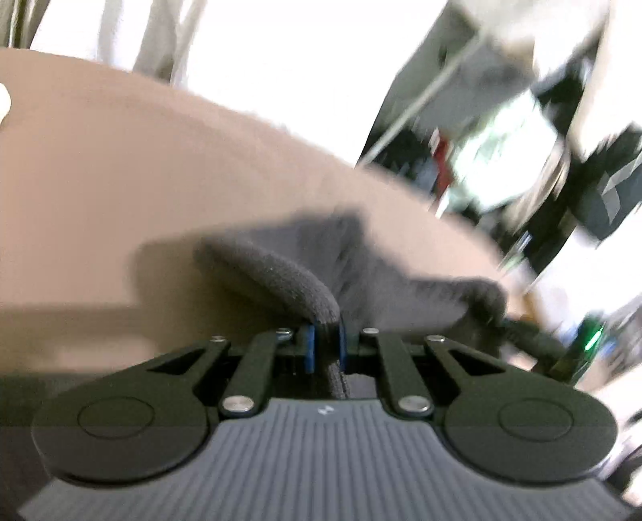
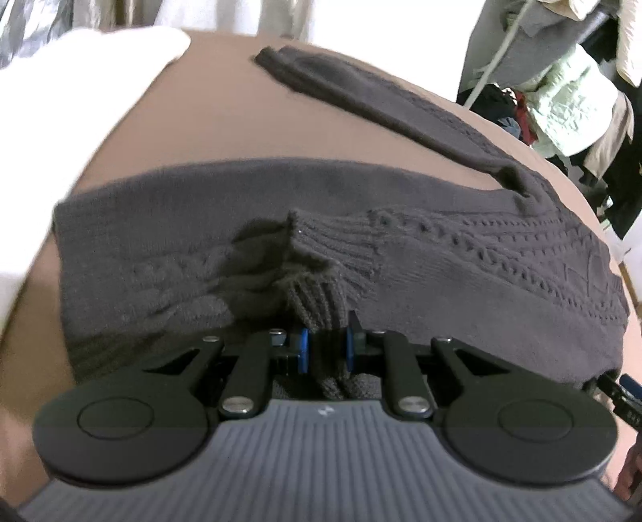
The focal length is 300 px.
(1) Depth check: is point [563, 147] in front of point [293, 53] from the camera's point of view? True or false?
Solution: false
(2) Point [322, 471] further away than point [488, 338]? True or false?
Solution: false
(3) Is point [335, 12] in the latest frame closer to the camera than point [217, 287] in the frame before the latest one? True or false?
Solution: false
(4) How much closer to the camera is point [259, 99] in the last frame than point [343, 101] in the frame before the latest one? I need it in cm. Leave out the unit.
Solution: 24.5
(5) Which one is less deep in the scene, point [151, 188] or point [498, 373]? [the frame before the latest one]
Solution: point [498, 373]
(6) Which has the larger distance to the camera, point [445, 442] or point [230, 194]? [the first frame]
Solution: point [230, 194]
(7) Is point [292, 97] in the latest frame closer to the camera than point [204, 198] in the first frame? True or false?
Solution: false
